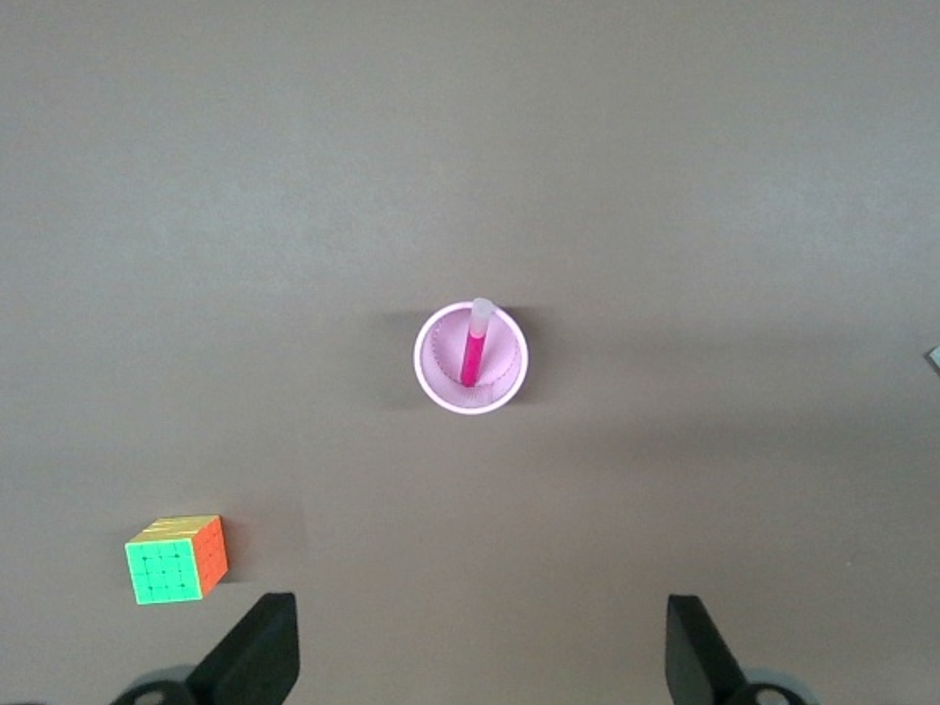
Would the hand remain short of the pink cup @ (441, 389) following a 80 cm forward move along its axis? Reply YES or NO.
NO.

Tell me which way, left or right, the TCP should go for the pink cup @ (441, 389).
Left, I think.

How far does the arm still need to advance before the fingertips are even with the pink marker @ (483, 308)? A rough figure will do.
The pink marker @ (483, 308) is 0.33 m ahead.

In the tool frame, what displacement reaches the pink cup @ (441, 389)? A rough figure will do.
Move the gripper 0.06 m left, 0.03 m up and 0.38 m forward.

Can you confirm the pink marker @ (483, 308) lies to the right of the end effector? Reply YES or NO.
NO.

